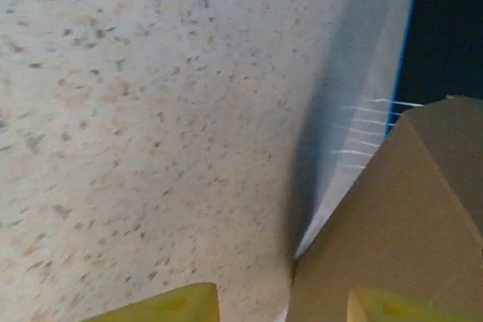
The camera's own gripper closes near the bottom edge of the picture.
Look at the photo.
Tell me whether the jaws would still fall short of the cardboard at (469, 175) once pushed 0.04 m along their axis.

Yes

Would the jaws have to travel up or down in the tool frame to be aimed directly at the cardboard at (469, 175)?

Down

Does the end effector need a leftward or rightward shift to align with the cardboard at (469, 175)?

Right

